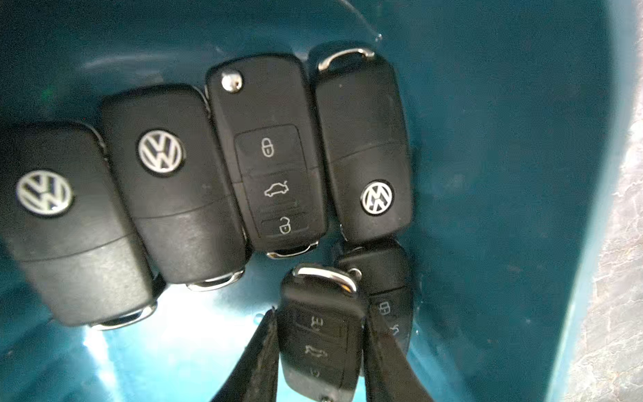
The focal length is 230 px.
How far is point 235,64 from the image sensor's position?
0.066m

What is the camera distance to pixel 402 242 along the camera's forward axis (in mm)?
105

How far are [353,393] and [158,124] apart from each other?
4.11 inches

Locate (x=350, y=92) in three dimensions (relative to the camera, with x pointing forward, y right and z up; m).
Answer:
(0.075, 0.009, 0.034)

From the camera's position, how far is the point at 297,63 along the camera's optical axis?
7.0 cm

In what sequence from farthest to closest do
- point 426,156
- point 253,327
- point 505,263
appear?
point 253,327 > point 426,156 > point 505,263

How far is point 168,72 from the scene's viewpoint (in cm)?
7.6

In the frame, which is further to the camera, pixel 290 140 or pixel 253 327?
pixel 253 327

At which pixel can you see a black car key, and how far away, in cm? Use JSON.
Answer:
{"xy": [319, 339], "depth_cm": 8.2}

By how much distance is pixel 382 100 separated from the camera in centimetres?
7.8

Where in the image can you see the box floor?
(510, 139)

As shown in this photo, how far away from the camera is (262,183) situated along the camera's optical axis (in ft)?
0.252

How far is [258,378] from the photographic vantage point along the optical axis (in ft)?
0.203

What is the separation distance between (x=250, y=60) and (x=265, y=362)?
8.2cm

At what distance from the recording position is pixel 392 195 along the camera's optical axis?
0.087 metres

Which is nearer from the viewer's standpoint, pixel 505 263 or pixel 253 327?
pixel 505 263

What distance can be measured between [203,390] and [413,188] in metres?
0.131

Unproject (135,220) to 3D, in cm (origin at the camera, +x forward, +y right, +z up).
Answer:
(7.2, -5.8, -0.6)
